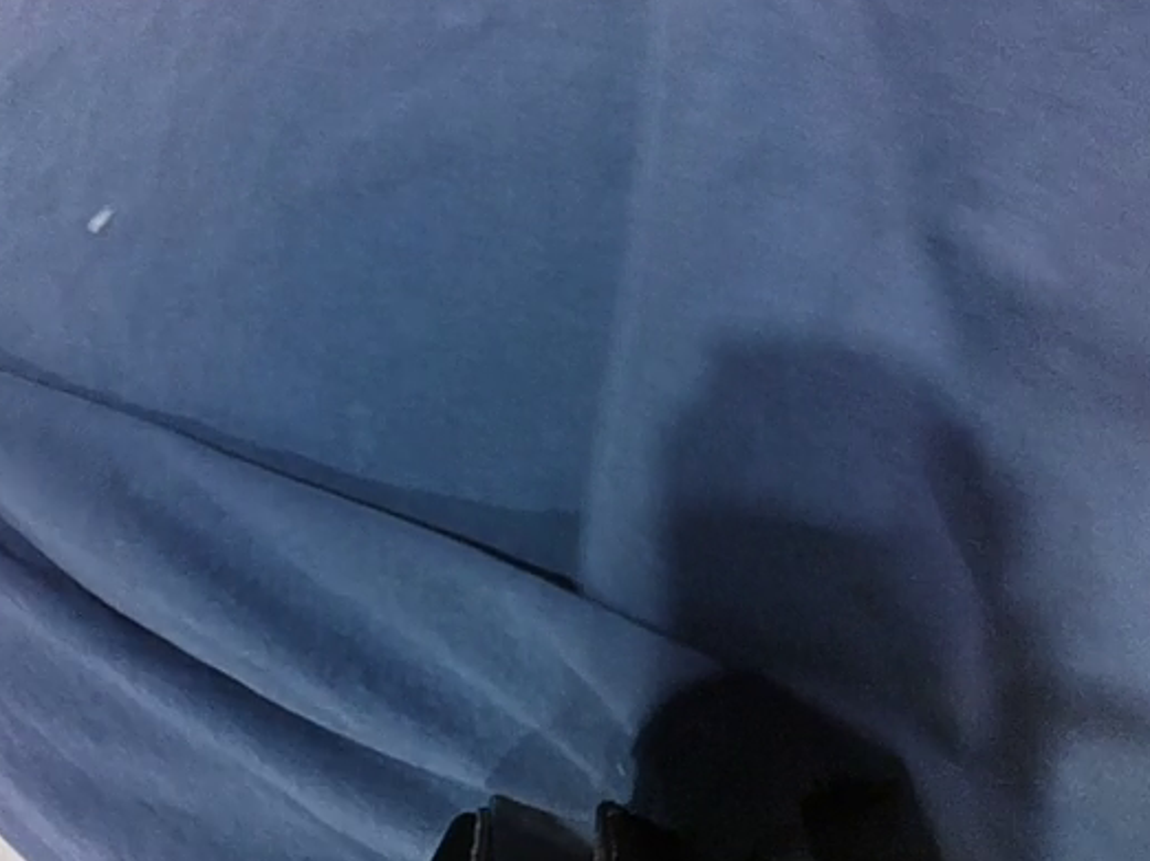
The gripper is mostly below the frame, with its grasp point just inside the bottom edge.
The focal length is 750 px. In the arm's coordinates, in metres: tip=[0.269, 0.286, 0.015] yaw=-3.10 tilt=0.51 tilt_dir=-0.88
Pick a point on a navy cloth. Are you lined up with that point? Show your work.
Navy cloth: at (391, 355)
Going straight down, the gripper lands at: (551, 833)
Gap right in the image ≈ -0.025 m
Gap up in the image ≈ 0.068 m
Image right, in the arm's axes = (cos(yaw), sin(yaw)) = (cos(-3.10), sin(-3.10)) = (-0.999, -0.042)
Image up, in the arm's axes = (-sin(yaw), cos(yaw)) = (0.042, -0.999)
Move = gap right · image right + gap up · image up = -0.025 · (-0.999, -0.042) + 0.068 · (0.042, -0.999) = (0.028, -0.067) m
Goal = tip + move = (0.269, 0.286) + (0.028, -0.067) = (0.297, 0.219) m
Distance to move = √(0.028² + (-0.067)²) = 0.073 m
Lined up (within 0.02 m)? 0.073 ≥ 0.02, so no
